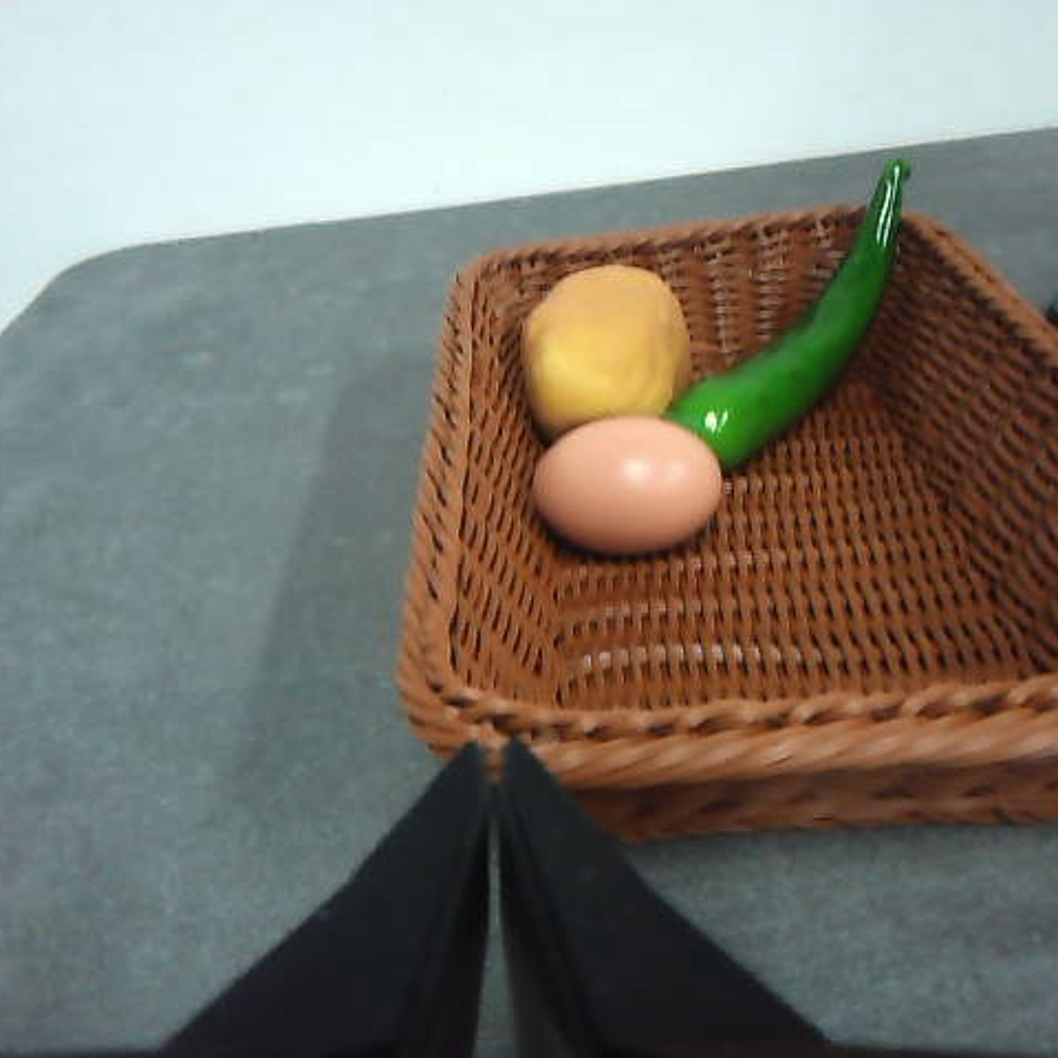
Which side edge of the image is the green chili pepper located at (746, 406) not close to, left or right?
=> Left.
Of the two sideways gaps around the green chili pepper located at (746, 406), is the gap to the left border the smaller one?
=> No.
